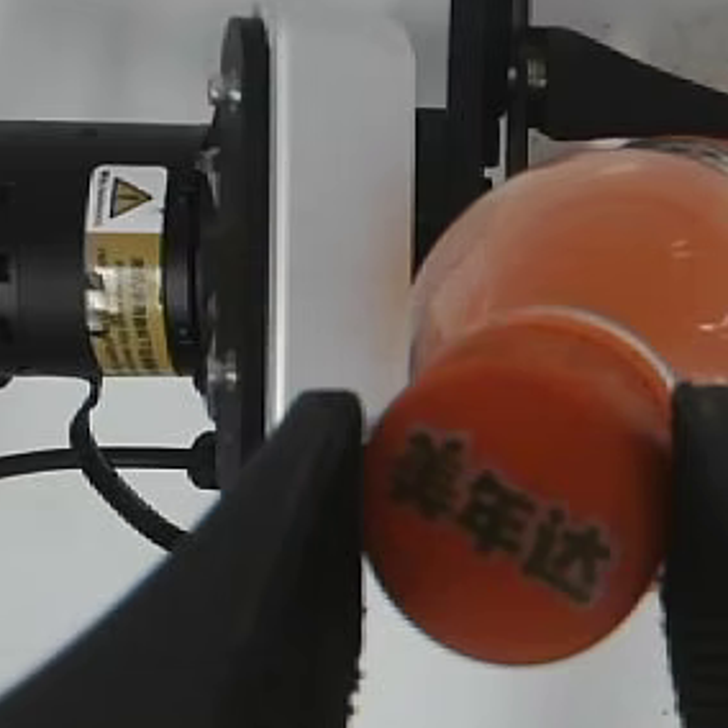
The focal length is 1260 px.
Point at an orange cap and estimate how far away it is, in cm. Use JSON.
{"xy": [519, 462], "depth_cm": 11.2}
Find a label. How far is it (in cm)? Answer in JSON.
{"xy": [126, 321], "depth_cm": 25.5}
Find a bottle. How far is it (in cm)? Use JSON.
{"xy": [626, 270], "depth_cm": 15.2}
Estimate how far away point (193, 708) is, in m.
0.070
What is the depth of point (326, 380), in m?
0.192
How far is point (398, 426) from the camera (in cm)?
11.3
